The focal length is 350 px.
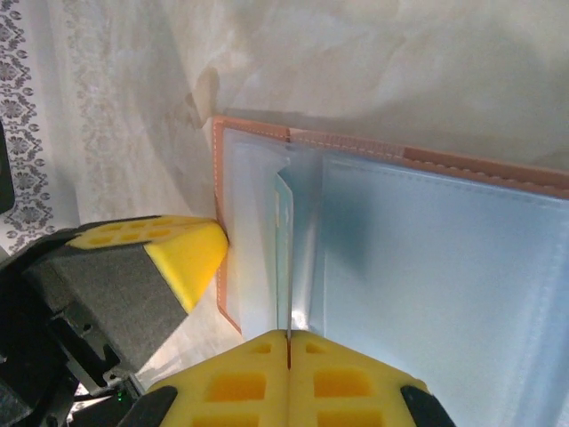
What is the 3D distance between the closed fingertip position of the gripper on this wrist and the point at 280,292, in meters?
0.05

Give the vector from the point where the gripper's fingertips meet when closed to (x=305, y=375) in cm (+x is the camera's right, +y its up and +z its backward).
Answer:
(0.3, 0.4, 2.5)

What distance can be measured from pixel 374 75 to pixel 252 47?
0.208 feet

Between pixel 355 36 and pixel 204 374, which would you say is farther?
pixel 355 36

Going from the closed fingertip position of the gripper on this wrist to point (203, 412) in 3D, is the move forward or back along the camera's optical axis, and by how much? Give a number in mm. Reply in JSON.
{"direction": "back", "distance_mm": 36}

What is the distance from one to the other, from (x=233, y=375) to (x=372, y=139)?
0.07 meters

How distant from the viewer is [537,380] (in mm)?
70

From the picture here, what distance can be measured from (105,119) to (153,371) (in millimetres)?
254

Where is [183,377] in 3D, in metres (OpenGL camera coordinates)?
(-0.019, -0.031, -0.066)

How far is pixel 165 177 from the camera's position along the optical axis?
0.24 m

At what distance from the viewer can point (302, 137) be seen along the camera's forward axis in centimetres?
12.2

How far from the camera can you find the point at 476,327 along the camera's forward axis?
0.08 m

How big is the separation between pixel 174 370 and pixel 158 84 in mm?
220

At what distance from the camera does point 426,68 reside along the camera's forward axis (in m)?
0.08

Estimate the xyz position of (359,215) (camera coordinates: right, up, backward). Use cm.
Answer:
(2.2, 0.0, -10.4)

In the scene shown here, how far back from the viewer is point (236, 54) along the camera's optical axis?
0.485ft

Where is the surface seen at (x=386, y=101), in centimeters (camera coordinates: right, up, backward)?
(2.8, 3.1, -9.4)

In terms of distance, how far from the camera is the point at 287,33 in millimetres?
121

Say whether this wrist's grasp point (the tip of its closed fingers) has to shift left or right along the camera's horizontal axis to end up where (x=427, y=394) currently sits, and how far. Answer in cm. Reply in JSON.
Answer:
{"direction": "right", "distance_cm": 2.4}

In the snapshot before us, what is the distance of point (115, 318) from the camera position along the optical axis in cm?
13.9

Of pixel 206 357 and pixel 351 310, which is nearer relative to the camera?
pixel 351 310

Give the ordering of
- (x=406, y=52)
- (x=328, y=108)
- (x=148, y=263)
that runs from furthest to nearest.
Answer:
(x=148, y=263)
(x=328, y=108)
(x=406, y=52)

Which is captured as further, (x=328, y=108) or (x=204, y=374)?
(x=328, y=108)

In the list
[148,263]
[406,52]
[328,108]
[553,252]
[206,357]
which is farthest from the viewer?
[206,357]

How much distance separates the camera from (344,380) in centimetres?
7.1

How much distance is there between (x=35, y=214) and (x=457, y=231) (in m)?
0.71
